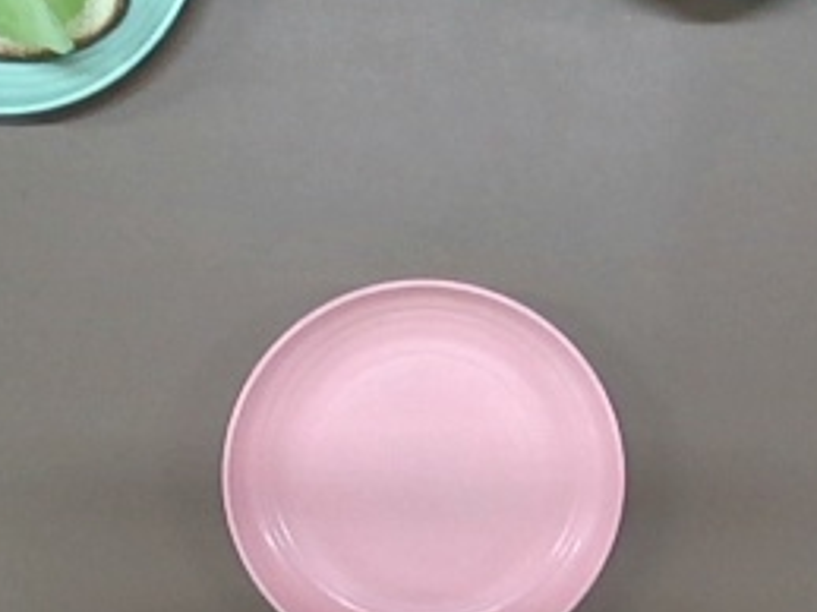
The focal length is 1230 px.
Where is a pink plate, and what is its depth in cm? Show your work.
Position in the image: (424, 449)
Endpoints: (225, 476), (623, 476)
Apparent size = 623 - 225 = 398 px
Real size: about 19.6 cm
Depth = focal length * real size / apparent size = 1230 * 19.6 / 398 = 60.6 cm
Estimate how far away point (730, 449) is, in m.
0.62
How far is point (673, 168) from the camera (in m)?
0.60
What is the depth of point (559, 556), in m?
0.62
